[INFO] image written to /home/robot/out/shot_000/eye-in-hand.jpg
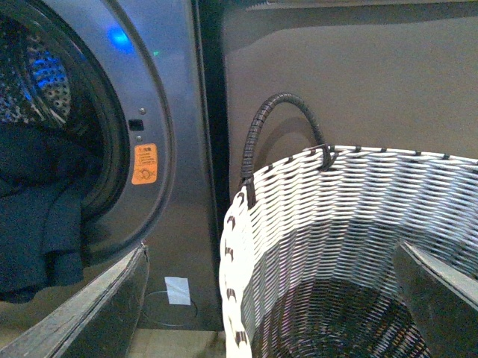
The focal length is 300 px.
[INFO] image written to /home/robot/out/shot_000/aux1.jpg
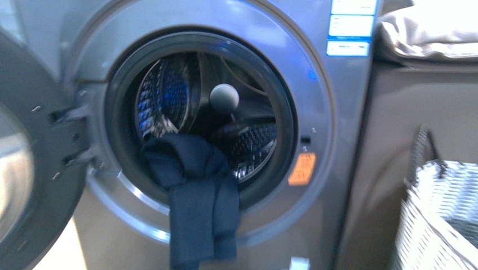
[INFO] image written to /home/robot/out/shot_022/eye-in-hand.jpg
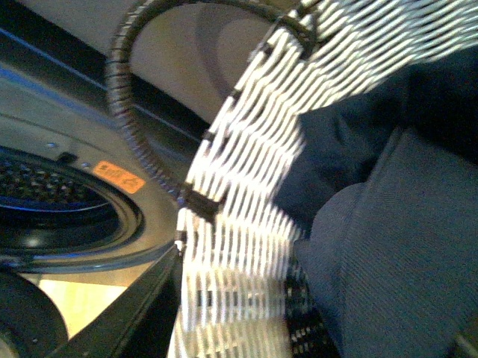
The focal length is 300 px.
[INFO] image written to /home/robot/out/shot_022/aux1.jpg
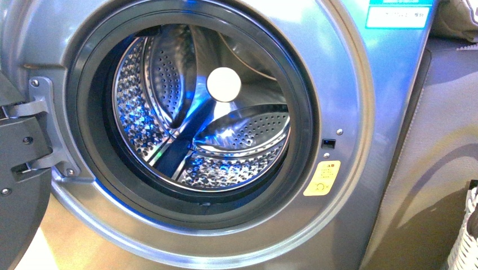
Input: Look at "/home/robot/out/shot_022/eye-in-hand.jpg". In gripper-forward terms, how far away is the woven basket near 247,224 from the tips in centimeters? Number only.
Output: 10.8
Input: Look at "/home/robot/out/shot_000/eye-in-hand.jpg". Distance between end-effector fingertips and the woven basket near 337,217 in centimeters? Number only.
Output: 29.1
